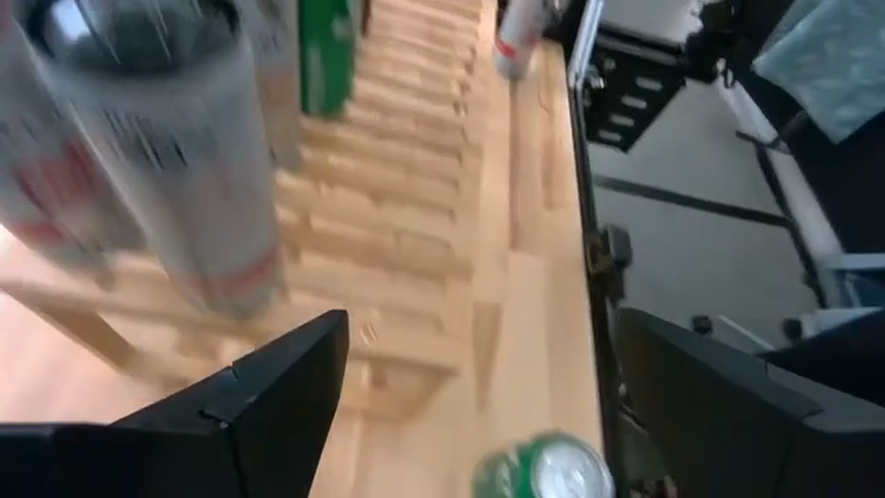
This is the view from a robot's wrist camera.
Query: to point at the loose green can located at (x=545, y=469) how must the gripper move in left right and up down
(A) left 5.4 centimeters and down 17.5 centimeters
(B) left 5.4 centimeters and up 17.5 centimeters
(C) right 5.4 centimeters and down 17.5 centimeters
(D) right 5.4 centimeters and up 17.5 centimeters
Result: C
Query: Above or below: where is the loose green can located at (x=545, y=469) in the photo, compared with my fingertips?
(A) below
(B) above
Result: A
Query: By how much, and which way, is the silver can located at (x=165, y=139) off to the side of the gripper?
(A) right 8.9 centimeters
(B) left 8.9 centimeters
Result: B
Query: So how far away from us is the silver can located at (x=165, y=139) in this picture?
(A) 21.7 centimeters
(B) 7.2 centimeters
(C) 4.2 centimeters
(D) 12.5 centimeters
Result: D
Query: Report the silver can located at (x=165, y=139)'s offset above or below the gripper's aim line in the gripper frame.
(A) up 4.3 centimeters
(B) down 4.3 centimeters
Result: A
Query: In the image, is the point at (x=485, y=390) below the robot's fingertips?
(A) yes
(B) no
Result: A
